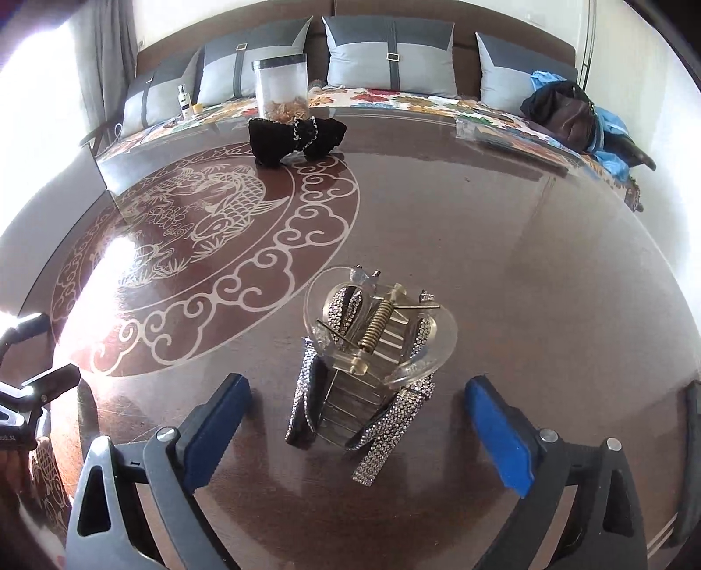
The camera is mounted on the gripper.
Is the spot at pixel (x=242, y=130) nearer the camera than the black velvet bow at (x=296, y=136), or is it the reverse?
black velvet bow at (x=296, y=136)
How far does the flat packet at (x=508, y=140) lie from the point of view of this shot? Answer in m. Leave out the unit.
0.306
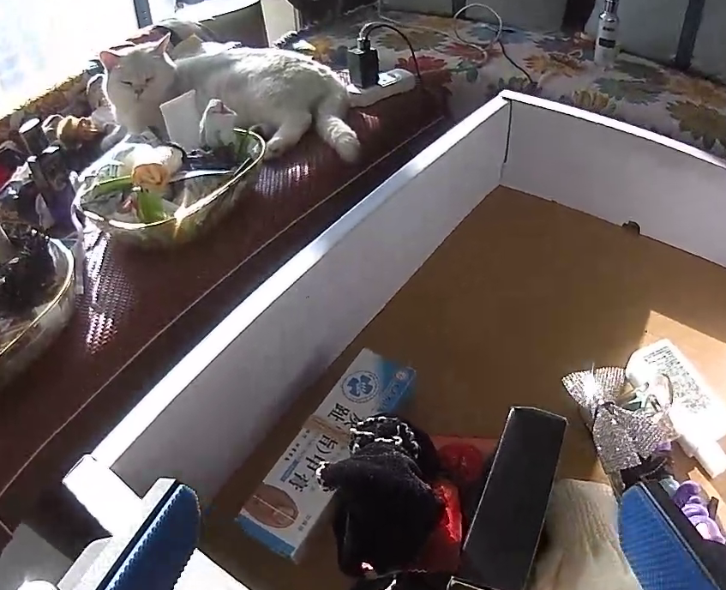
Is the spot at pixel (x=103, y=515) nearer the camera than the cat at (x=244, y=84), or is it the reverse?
spot at pixel (x=103, y=515)
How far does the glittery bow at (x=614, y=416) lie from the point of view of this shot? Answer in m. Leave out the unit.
0.249
